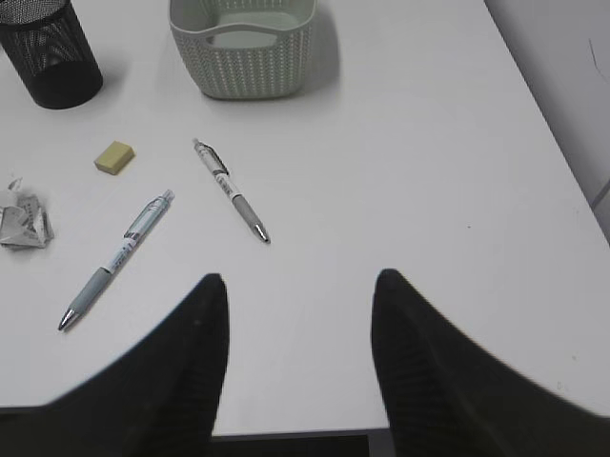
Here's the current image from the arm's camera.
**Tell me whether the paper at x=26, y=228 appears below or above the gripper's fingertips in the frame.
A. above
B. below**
A.

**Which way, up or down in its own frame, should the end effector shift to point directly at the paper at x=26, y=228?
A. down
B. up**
A.

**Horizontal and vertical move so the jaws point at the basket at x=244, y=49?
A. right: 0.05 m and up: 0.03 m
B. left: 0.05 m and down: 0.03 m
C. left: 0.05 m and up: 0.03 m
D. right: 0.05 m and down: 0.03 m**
C.

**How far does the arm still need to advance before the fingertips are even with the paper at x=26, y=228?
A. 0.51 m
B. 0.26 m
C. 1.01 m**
B.

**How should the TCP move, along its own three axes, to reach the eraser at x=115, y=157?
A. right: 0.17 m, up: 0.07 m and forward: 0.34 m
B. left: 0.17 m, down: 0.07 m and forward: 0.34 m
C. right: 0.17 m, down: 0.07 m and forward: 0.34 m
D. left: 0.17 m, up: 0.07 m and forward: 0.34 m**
B.

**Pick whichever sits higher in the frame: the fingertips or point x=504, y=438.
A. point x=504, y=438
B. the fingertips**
B.

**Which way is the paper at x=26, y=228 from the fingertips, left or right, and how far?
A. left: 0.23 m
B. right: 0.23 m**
A.

